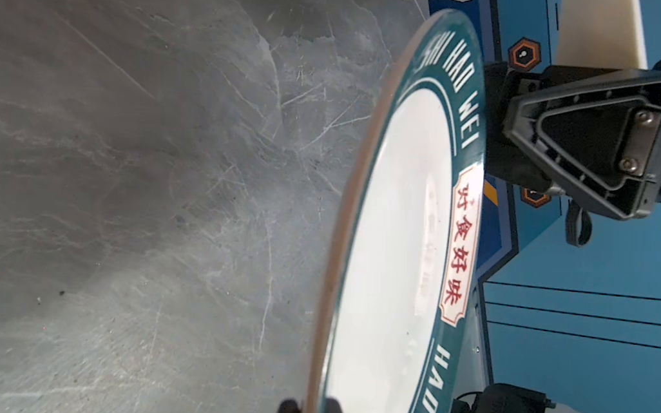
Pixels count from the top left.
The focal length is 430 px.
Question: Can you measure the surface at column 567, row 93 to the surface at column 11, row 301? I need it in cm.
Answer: It comes to 25.8 cm.

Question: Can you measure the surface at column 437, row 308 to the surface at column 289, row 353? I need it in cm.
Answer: It comes to 18.7 cm.

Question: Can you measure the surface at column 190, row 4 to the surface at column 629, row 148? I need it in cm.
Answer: It comes to 25.1 cm.

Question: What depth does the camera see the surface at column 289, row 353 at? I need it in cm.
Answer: Close to 35.0 cm.

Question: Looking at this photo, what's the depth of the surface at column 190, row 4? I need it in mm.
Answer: Maybe 262 mm.

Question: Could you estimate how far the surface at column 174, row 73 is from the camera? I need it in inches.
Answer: 10.0 in or so.

